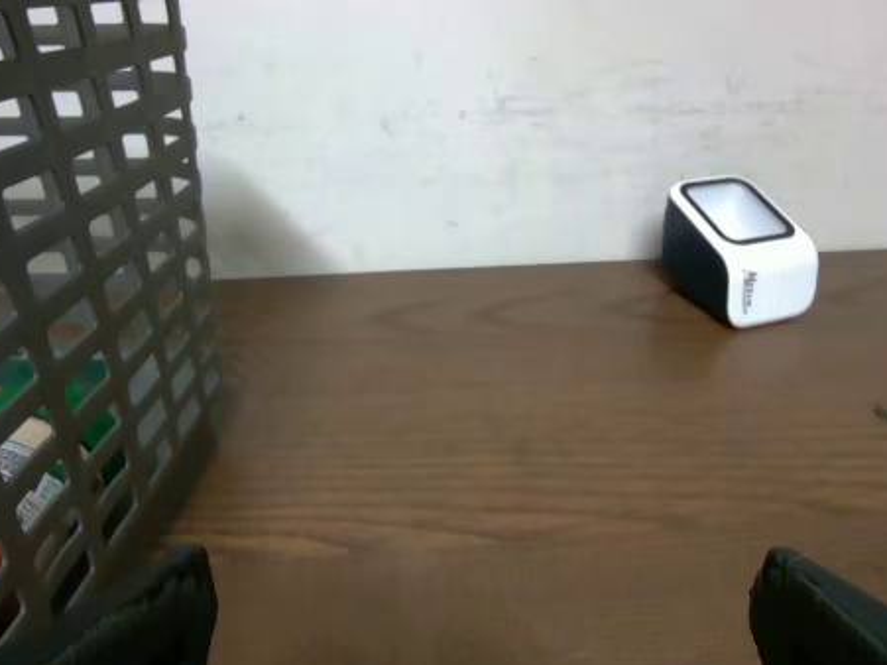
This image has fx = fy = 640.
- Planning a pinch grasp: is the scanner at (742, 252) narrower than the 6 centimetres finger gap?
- nope
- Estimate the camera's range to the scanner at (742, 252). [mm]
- roughly 482 millimetres
